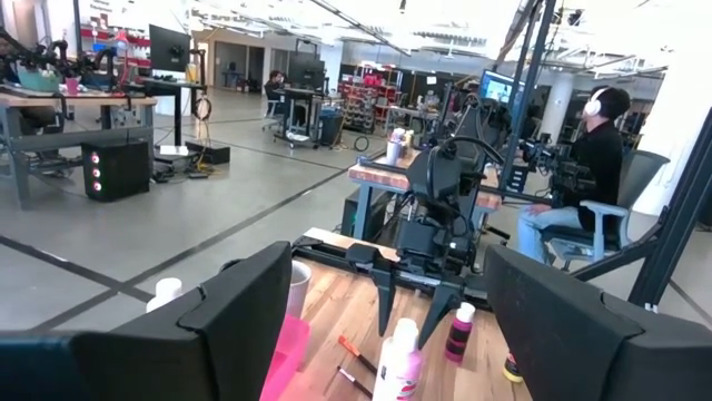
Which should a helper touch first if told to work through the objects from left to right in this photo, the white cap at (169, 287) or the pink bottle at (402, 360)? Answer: the white cap
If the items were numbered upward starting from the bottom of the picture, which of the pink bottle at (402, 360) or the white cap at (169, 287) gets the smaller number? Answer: the pink bottle
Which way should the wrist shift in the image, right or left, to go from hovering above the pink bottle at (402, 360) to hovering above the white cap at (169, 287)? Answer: left
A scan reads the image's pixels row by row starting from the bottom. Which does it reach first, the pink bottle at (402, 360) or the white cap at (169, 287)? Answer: the pink bottle
